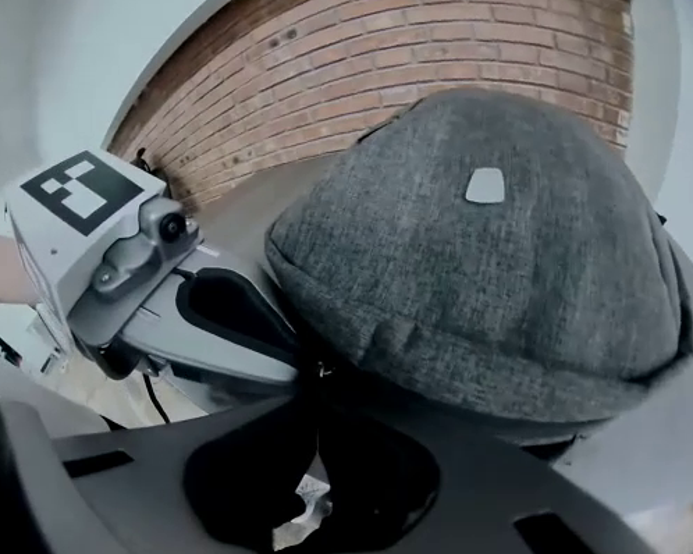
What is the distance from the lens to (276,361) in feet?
0.333

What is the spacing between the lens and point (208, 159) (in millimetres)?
839

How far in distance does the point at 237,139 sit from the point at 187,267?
3.108 feet

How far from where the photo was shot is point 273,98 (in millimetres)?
606

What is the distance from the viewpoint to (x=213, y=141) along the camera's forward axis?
768 millimetres

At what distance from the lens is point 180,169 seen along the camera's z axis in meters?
0.912

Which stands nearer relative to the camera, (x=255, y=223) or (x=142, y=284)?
(x=142, y=284)

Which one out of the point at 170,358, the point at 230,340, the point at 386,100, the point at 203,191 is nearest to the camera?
the point at 170,358

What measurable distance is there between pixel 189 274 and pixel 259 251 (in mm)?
220

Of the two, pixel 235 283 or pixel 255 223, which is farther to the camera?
pixel 255 223

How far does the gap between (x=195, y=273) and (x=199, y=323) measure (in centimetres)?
3.5

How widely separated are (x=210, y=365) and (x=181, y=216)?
86 mm

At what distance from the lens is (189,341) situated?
3.22 inches

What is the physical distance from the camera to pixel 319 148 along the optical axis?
2.338ft

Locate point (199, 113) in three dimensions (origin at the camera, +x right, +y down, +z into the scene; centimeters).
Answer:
(-63.0, -75.3, 67.5)

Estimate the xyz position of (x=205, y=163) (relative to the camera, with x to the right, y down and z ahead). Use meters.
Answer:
(-0.704, -0.597, 0.863)

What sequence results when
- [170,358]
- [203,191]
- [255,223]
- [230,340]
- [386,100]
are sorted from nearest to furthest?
[170,358] → [230,340] → [255,223] → [386,100] → [203,191]

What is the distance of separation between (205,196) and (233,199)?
649 millimetres

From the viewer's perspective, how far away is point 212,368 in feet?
0.269

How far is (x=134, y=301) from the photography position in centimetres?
7.4

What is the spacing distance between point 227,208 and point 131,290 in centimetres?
57.2

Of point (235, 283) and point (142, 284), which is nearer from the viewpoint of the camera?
point (142, 284)

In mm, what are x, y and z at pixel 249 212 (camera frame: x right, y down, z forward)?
(-231, -160, 465)
